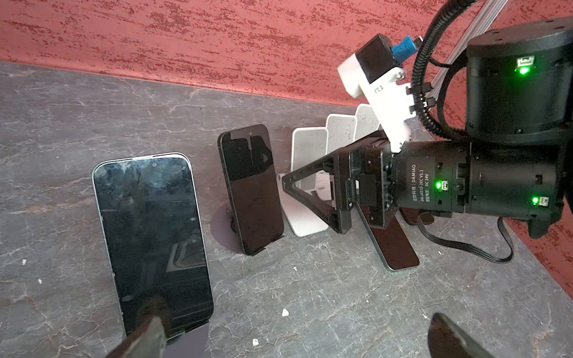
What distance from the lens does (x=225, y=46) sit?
58.1cm

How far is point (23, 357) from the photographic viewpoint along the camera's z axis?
0.809ft

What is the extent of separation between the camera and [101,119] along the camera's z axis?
1.490ft

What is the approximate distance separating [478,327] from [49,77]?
81.5 cm

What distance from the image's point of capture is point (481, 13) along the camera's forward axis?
0.690 meters

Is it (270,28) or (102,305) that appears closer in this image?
(102,305)

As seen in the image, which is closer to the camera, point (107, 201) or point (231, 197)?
point (107, 201)

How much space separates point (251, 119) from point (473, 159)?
45.6 cm

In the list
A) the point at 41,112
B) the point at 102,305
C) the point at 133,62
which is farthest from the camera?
the point at 133,62

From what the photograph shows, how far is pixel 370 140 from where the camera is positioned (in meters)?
0.253

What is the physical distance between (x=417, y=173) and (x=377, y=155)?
0.122 feet

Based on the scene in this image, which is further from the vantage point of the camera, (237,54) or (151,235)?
(237,54)

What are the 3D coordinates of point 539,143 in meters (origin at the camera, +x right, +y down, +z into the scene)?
(0.157, -0.021, 0.159)

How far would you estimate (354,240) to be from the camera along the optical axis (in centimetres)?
44.5

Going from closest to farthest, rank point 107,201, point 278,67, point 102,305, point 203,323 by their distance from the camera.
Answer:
1. point 107,201
2. point 203,323
3. point 102,305
4. point 278,67

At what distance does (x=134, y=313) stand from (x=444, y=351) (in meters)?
0.225

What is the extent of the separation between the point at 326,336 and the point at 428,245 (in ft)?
0.907

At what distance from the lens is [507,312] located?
1.449 ft

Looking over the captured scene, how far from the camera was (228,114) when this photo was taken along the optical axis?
0.566 metres

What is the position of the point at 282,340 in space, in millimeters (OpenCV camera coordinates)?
(-4, 178, 314)

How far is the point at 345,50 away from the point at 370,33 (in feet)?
0.231

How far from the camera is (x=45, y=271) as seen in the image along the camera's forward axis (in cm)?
29.4

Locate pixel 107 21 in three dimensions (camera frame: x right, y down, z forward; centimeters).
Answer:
(-32.5, -26.9, 49.6)
